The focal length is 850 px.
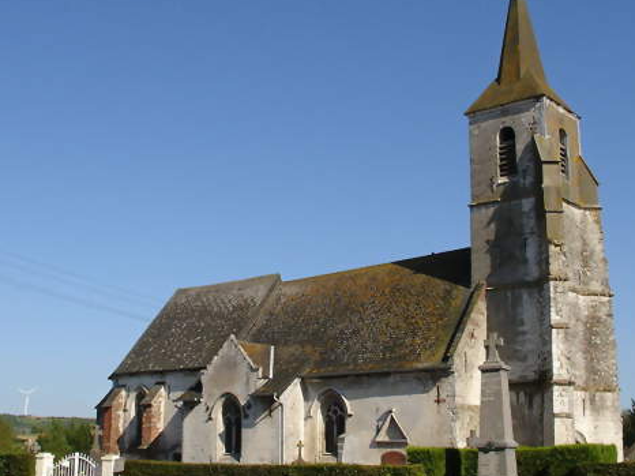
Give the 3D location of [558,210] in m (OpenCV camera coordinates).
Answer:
(8.31, -0.94, 29.42)

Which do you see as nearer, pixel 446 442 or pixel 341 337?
pixel 446 442

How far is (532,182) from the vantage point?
101 ft

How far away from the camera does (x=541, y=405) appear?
27.9 m

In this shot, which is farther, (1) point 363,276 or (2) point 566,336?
(1) point 363,276

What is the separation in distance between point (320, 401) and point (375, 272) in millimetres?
6410

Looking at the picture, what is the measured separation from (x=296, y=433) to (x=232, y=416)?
10.7ft

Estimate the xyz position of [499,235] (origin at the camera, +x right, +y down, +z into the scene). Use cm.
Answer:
(657, -10, 3074)

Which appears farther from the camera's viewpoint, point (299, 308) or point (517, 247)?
point (299, 308)

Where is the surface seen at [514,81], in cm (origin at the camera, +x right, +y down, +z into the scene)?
(774, -616, 3338)

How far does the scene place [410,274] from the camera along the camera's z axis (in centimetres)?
3346

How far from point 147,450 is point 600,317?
64.0 ft

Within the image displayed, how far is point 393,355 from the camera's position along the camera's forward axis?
2987cm

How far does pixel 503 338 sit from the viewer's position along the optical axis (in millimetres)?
29456

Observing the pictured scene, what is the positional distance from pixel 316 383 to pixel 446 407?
5.61 metres

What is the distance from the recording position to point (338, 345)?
1262 inches

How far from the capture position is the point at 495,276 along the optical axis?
99.7ft

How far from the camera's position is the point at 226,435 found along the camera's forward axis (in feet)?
109

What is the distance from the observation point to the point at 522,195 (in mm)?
30759

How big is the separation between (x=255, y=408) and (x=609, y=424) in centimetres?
1270

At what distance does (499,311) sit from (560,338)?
8.11 feet
